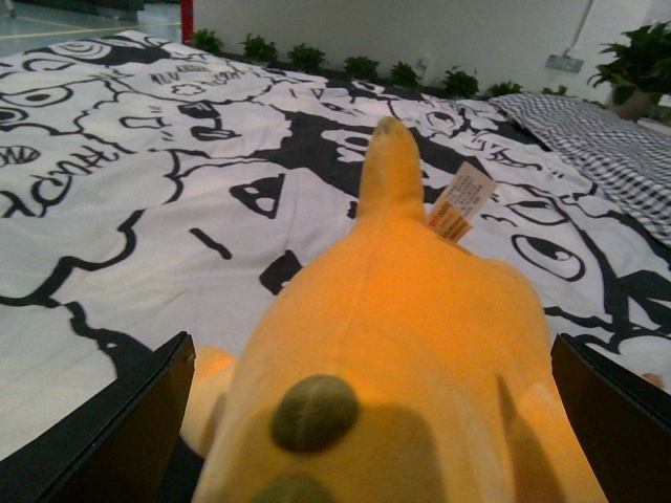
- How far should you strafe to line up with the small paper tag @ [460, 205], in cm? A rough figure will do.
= right 5
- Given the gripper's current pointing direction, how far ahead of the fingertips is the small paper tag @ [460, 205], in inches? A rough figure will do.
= 5
